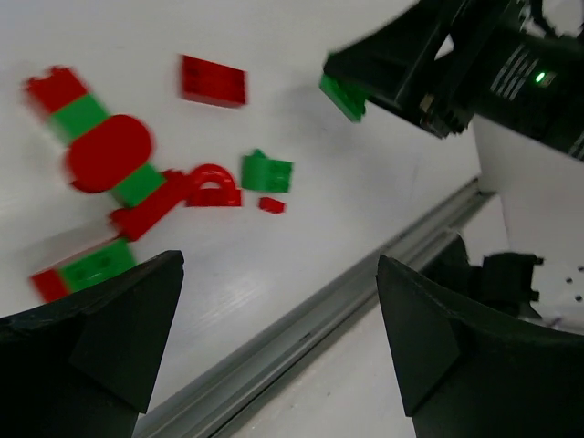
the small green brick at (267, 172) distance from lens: 34.3 centimeters
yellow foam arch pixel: not found
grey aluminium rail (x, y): (301, 328)
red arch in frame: yes
